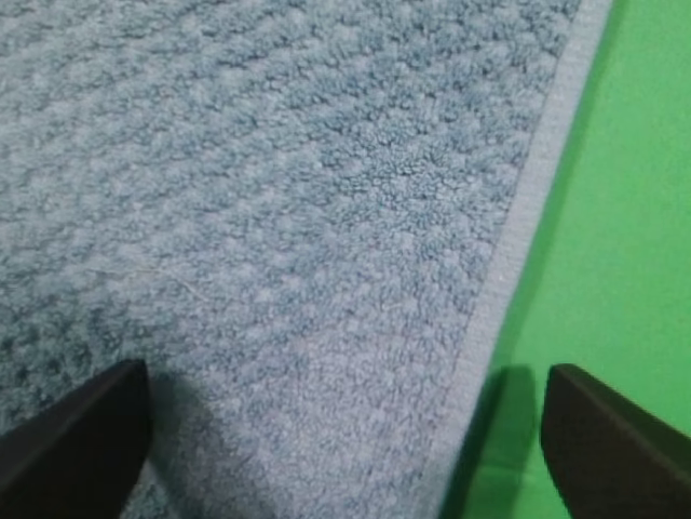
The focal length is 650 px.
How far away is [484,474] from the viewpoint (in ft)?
0.488

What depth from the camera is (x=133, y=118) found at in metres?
0.137

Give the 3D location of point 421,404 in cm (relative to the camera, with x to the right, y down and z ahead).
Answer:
(1.9, 2.7, 14.1)

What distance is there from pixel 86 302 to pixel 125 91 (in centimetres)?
4.5

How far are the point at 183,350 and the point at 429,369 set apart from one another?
0.053m

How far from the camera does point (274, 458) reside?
14.2 cm

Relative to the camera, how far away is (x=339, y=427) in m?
0.142

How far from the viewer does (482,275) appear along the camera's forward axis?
5.50 inches

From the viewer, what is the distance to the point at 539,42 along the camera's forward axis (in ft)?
0.446

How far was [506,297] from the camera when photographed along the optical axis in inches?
5.53

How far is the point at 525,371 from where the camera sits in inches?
5.76

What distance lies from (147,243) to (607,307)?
101 millimetres

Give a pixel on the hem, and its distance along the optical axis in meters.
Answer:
(518, 249), 0.139 meters

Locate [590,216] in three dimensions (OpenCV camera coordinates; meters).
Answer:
(0.056, -0.013, 0.143)

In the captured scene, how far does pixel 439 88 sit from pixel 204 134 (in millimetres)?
50
